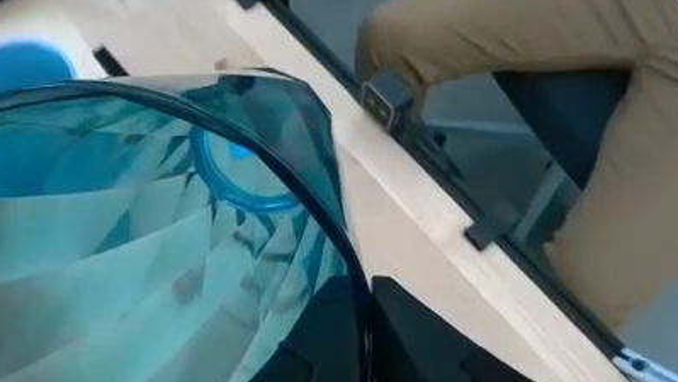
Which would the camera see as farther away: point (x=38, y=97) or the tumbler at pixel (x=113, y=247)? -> Given point (x=38, y=97) and the tumbler at pixel (x=113, y=247), the farther one from the lens is the tumbler at pixel (x=113, y=247).
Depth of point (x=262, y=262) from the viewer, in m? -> The distance from the camera to point (x=262, y=262) is 0.153 m.
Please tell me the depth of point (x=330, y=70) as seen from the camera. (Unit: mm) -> Point (x=330, y=70) is at a depth of 610 mm.
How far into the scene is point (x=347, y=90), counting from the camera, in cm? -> The distance between the lens and point (x=347, y=90) is 60.0 cm.
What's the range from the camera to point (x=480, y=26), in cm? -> Point (x=480, y=26) lies at roughly 85.3 cm from the camera.
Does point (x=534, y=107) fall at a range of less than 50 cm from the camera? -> No
